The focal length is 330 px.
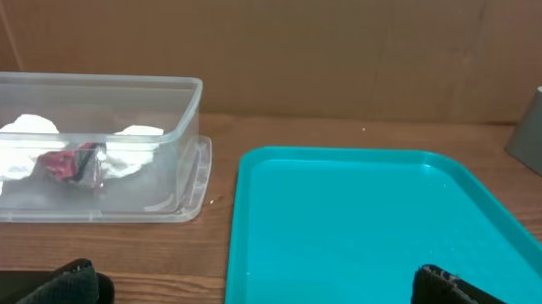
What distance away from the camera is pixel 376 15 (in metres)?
0.538

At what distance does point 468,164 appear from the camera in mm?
499

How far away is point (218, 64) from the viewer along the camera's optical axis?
1.898ft

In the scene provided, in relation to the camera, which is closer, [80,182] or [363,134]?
[80,182]

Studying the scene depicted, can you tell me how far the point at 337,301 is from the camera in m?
0.277

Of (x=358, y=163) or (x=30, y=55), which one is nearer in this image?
(x=358, y=163)

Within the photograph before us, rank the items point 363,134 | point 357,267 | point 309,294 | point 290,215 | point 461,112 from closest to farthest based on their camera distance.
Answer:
point 309,294
point 357,267
point 290,215
point 363,134
point 461,112

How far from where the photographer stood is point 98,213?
1.145 feet

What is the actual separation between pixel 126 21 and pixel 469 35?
56.7 cm

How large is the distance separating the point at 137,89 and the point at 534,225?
1.682ft

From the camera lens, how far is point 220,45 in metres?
0.561

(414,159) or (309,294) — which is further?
(414,159)

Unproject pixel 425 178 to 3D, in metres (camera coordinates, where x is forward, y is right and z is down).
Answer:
(0.453, 0.208, 0.036)

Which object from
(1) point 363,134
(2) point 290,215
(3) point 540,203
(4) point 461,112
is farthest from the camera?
(4) point 461,112

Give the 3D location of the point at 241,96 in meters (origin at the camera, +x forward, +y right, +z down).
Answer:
(0.608, -0.054, -0.102)

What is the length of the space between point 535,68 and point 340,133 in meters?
0.359

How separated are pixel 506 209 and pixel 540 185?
0.097m

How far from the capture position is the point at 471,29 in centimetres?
55.3

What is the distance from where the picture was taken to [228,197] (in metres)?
0.394

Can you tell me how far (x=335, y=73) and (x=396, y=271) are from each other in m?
0.373

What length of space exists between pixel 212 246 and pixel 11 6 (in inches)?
21.45

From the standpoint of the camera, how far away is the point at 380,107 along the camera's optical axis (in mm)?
621

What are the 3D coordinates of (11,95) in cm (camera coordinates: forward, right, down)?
(43.9, -35.8, -7.9)
